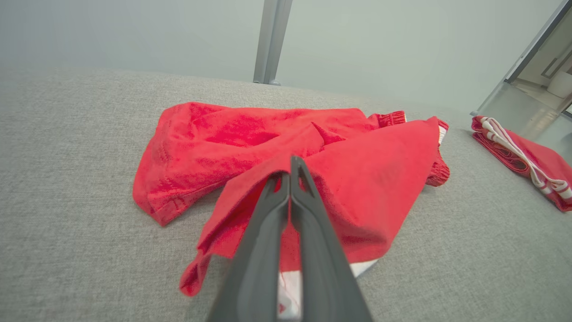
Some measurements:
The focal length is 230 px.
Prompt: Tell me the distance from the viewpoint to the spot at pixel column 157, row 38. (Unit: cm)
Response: Approx. 50.7 centimeters.

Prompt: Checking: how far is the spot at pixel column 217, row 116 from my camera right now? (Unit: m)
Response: Approx. 0.181 meters.

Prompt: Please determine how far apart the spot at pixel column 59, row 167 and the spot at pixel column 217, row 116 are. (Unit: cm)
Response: Approx. 11.6 centimeters.

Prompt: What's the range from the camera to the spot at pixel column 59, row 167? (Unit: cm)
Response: Approx. 15.1 centimeters.

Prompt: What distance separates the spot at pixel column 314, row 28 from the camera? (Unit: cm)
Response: Approx. 59.9 centimeters.

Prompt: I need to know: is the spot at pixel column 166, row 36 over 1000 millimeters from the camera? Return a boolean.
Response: False

